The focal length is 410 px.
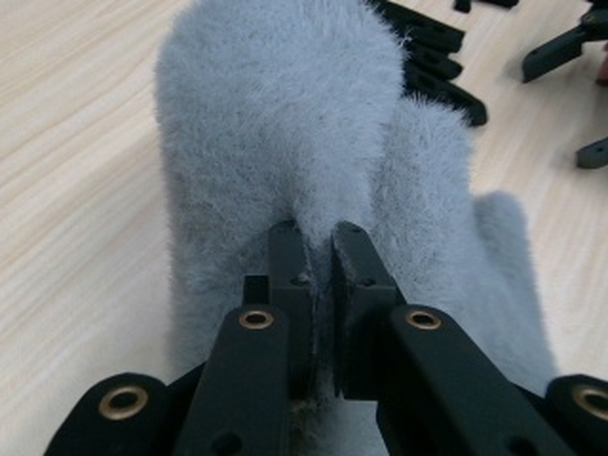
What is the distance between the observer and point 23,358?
0.569 feet

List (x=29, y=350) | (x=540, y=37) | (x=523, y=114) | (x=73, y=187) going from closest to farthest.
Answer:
1. (x=29, y=350)
2. (x=73, y=187)
3. (x=523, y=114)
4. (x=540, y=37)

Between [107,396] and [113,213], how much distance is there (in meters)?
0.17

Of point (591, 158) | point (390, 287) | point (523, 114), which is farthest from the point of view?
point (523, 114)

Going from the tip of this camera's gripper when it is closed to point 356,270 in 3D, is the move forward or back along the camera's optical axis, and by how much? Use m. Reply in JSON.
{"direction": "back", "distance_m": 0.029}

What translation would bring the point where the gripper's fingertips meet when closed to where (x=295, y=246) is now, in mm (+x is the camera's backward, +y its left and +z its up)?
(18, 4, 3)

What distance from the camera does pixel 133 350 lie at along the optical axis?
18.4cm

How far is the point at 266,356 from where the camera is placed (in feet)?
0.20

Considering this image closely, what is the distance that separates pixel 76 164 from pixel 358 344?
0.20 meters

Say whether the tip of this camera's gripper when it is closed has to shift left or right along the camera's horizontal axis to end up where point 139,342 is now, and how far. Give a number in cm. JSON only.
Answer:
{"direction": "left", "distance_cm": 7.8}

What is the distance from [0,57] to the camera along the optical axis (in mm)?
245

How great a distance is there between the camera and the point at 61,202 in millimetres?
209

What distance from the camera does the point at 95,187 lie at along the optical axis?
217 mm

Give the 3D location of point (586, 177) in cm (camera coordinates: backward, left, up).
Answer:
(-28.5, -18.7, 3.4)

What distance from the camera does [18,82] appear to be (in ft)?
0.78

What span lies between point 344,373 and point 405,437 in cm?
2.0

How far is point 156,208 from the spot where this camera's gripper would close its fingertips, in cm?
13.4

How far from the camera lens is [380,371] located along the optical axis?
0.08 meters

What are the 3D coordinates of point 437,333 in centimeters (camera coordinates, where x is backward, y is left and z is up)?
(-7.0, -2.2, -1.7)

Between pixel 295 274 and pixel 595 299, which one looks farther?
pixel 595 299

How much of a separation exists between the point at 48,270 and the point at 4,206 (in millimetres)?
45

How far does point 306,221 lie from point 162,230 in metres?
0.13

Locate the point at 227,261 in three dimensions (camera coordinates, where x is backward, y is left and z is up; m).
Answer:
(-0.126, 0.024, -0.010)

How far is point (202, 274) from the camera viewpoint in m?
0.13

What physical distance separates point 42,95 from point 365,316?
0.25 meters

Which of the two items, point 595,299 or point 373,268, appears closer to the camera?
point 373,268
